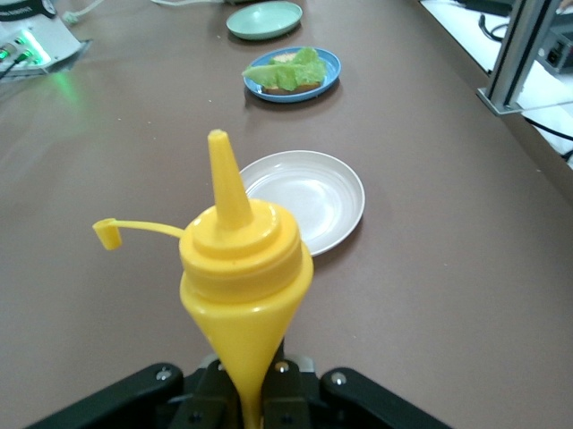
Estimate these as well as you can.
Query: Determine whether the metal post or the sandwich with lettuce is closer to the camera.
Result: the metal post
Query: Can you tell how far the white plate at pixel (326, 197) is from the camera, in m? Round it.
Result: approx. 0.49 m
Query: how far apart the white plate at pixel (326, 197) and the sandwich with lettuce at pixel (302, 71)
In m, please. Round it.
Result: approx. 0.31 m
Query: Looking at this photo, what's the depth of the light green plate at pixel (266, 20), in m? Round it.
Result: approx. 0.92 m
